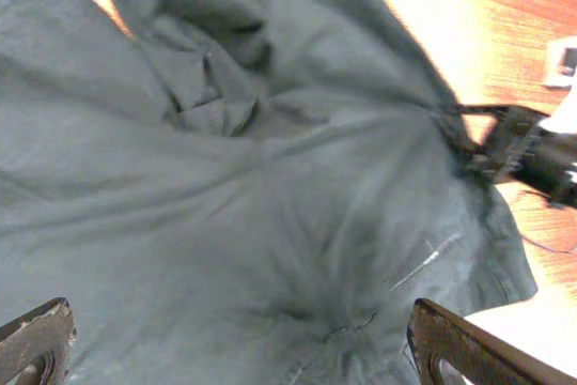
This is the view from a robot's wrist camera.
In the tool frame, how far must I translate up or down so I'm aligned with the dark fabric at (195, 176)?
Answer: It's 1.6 in down.
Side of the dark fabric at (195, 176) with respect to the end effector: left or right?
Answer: left
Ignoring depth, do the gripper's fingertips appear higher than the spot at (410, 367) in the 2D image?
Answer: Yes.
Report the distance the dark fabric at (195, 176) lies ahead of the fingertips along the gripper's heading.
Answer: 7.4 in more.
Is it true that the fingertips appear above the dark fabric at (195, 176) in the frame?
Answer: No.
